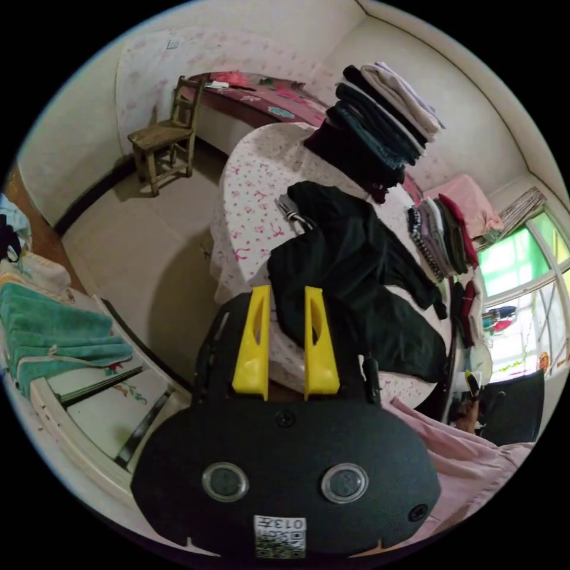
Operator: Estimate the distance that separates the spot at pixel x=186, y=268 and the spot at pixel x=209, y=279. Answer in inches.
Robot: 7.3 inches.
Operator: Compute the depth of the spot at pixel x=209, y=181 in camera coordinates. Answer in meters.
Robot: 1.231 meters.
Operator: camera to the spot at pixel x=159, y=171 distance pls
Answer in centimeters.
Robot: 105.1 centimeters.
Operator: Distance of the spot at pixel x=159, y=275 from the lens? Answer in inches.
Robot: 36.4 inches.
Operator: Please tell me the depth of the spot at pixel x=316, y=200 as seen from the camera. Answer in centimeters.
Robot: 36.0 centimeters.
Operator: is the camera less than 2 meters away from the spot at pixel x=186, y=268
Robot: Yes.
